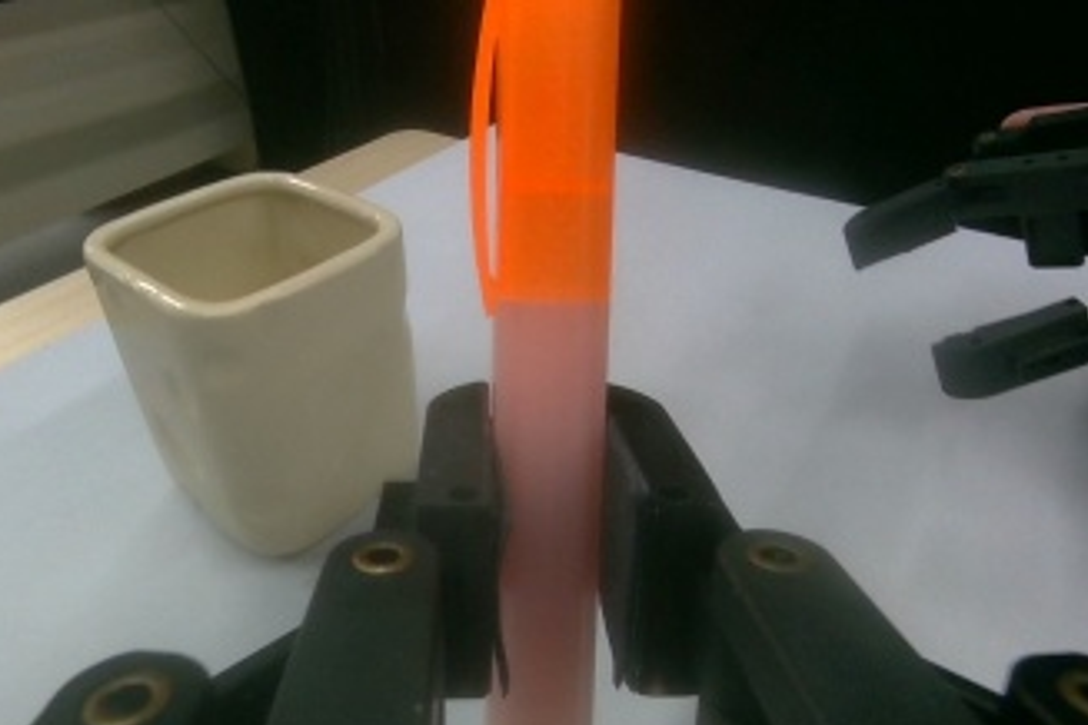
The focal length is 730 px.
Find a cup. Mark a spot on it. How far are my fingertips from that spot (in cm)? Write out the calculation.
Where the fingertips would meet: at (531, 447), depth ≈ 11.4 cm
Cup: at (247, 274), depth ≈ 27.5 cm
Ahead = object depth - fingertip depth = 27.5 - 11.4 = 16.1 cm
Right of the fingertips ≈ -9.4 cm
Down from the fingertips ≈ -5.5 cm
Total distance = √(ahead² + right² + down²) = √(16.1² + (-9.4)² + (-5.5)²) = 19.4 cm
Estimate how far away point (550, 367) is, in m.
0.08
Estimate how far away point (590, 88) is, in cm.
7.3
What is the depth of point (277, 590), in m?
0.25
